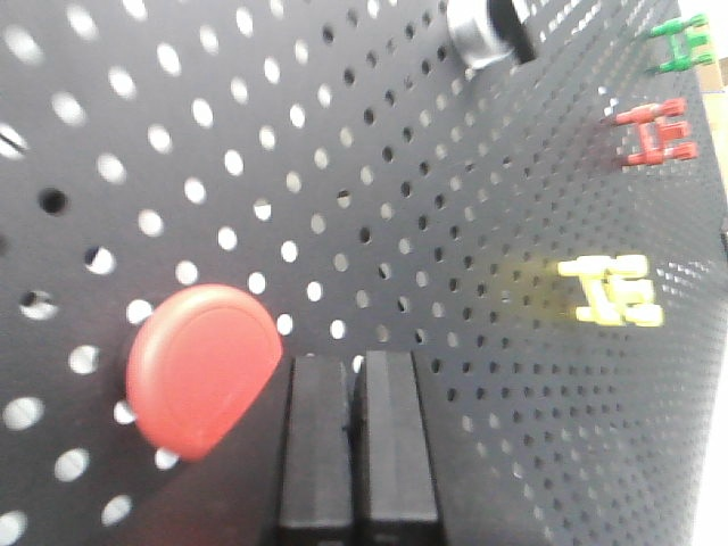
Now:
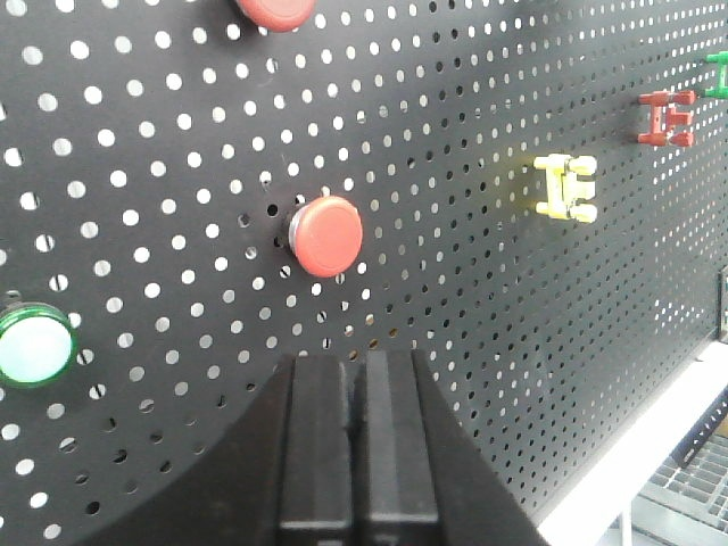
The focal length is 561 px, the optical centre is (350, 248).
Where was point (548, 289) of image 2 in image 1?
[612, 385]
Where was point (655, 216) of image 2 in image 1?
[666, 225]
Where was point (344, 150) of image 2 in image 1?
hidden
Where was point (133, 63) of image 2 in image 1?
out of view
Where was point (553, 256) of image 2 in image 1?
[604, 347]
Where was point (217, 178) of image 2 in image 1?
out of view
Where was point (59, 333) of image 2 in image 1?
out of view
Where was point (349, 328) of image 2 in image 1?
out of view
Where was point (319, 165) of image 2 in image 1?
hidden
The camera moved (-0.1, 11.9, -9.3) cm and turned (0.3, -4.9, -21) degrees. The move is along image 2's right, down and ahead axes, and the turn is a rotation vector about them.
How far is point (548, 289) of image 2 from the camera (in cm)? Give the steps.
Same point in image 1: (612, 385)
Lens distortion: small
With the camera's turn undone = (612, 385) rotated by (-0.3, 4.9, 21) degrees = (601, 491)
Shift in y = 491 - 289 = 202 px
Pixels from centre = 491 - 248 = 243 px
Depth = (focal length * move down - pixels from centre * move ahead) / shift = (561 * 11.9 - 243 * (-9.3)) / 202 = (6675.9 - (-2259.9)) / 202 = 8935.8 / 202 = 44.2 cm
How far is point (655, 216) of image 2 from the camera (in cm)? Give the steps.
Same point in image 1: (666, 225)
Lens distortion: small
With the camera's turn undone = (666, 225) rotated by (-0.3, 4.9, 21) degrees = (717, 357)
Shift in y = 357 - 216 = 141 px
Pixels from centre = 357 - 248 = 109 px
Depth = (focal length * move down - pixels from centre * move ahead) / shift = (561 * 11.9 - 109 * (-9.3)) / 141 = (6675.9 - (-1013.7)) / 141 = 7689.6 / 141 = 54.5 cm
